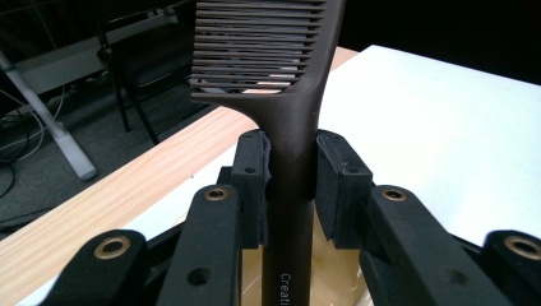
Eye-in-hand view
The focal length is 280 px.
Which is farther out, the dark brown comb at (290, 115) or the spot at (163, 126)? the spot at (163, 126)
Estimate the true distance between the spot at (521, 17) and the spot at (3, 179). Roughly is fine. 196cm
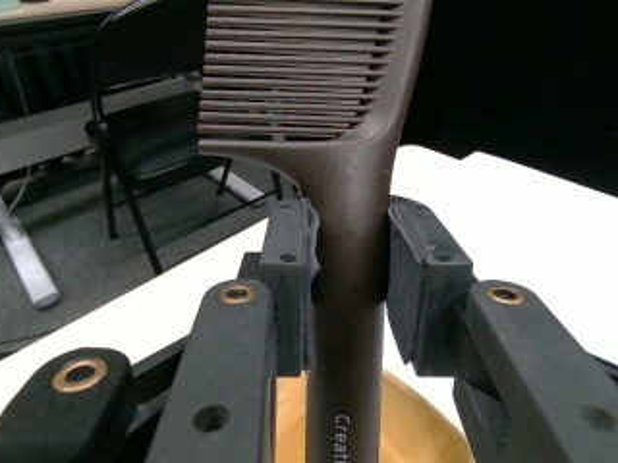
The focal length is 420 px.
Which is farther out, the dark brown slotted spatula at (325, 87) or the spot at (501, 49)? the spot at (501, 49)
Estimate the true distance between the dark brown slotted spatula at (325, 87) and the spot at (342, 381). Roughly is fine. 7cm
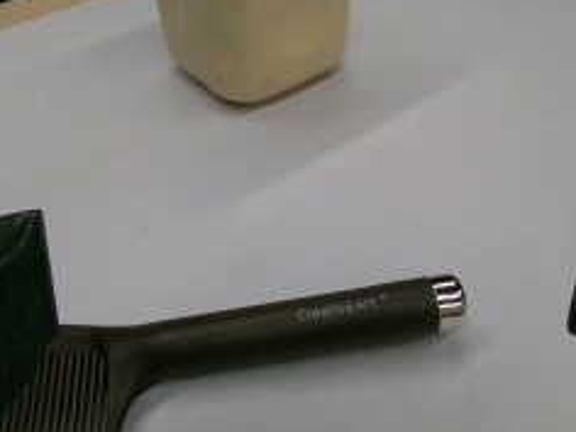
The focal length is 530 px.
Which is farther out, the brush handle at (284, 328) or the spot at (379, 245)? the spot at (379, 245)
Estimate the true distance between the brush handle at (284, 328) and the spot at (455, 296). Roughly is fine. 5cm
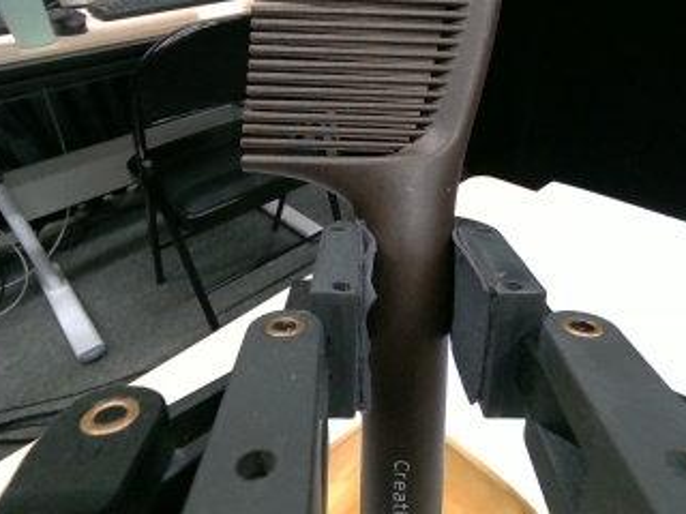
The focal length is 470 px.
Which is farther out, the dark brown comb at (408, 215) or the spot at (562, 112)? the spot at (562, 112)
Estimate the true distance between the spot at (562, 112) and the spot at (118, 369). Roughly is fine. 127cm
